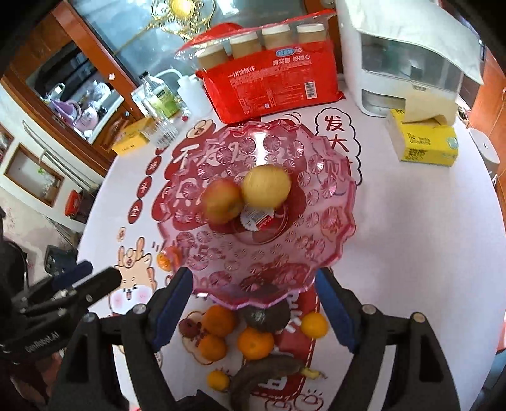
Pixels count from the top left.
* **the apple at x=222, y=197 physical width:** 5.7 centimetres
